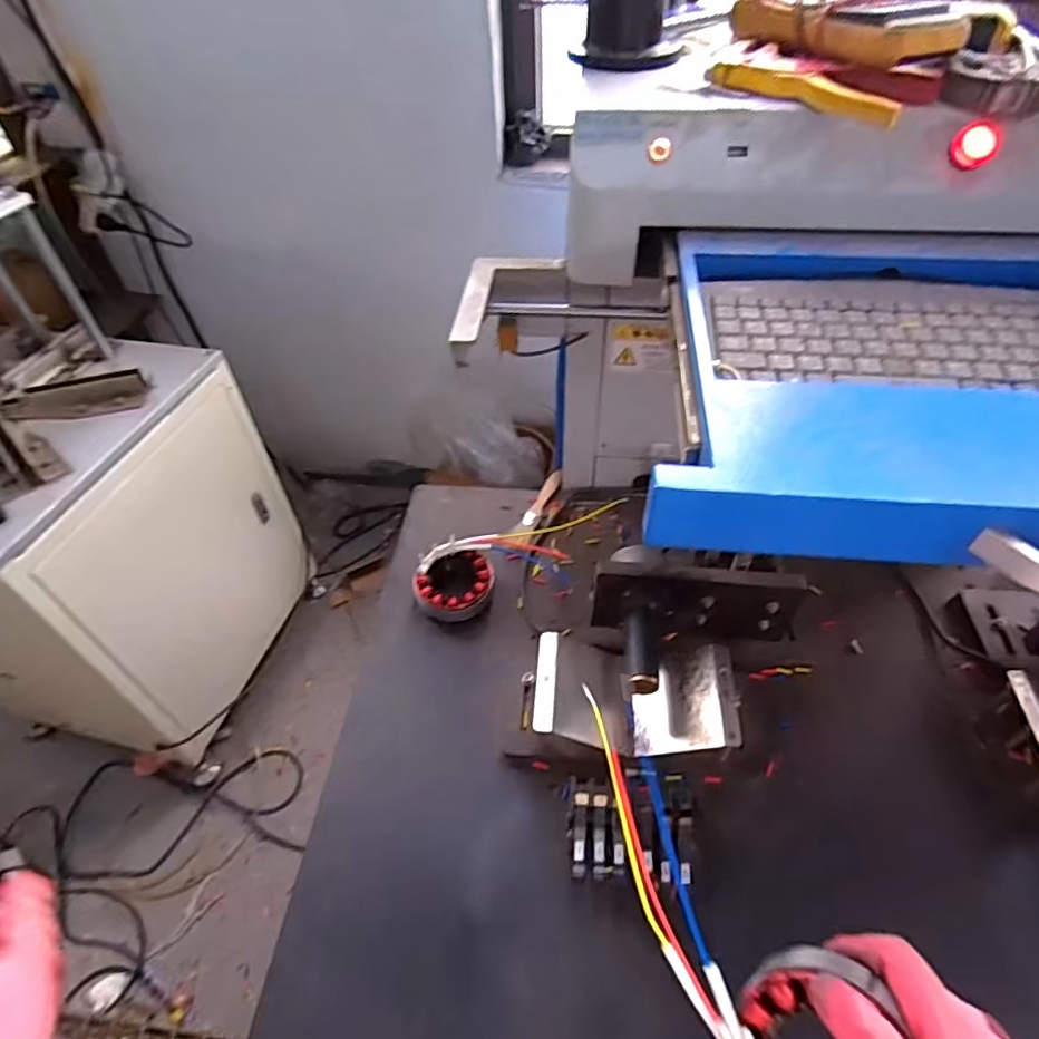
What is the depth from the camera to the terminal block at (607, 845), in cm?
54.0
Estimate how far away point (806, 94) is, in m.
0.473
